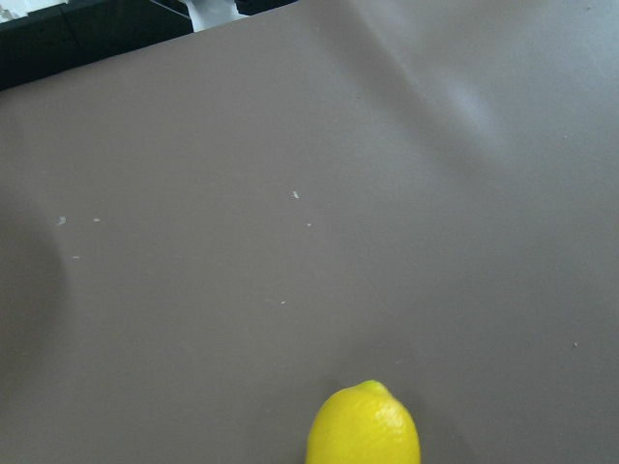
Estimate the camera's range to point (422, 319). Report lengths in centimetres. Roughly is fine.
around 33 cm
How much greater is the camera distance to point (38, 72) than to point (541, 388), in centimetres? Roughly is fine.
around 8 cm
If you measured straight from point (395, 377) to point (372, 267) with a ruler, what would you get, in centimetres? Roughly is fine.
around 8 cm
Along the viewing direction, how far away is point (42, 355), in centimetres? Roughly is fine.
around 31 cm
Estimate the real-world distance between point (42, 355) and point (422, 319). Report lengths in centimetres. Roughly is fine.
around 27 cm
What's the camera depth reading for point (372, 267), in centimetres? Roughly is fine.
around 35 cm
